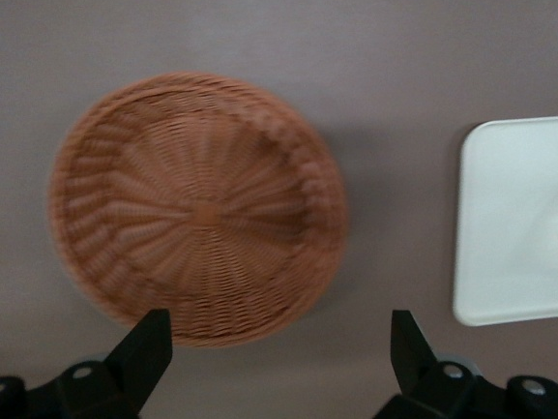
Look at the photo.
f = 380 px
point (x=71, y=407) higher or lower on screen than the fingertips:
lower
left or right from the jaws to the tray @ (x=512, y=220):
right
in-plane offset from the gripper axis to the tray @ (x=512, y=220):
right by 0.261 metres, down by 0.027 metres
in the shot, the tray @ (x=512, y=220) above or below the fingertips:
above
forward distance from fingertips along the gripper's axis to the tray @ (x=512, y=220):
0.295 metres
